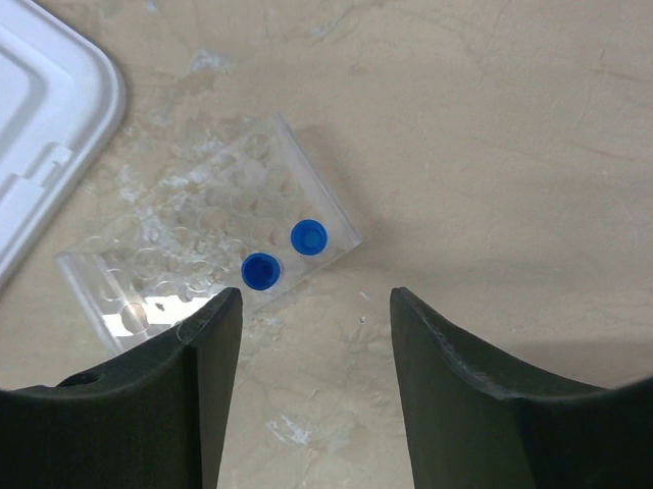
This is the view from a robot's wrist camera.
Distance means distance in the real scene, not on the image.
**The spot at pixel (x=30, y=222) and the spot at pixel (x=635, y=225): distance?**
Around 13.0 inches.

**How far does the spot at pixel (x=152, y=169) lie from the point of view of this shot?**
Around 9.8 inches.

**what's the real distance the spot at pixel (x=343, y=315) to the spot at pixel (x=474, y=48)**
Around 6.5 inches.

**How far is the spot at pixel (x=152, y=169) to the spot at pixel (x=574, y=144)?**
Around 9.2 inches.

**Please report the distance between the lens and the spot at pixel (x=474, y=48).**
Around 9.8 inches.

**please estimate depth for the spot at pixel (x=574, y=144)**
Around 9.6 inches.

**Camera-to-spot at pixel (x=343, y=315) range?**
Around 9.5 inches.

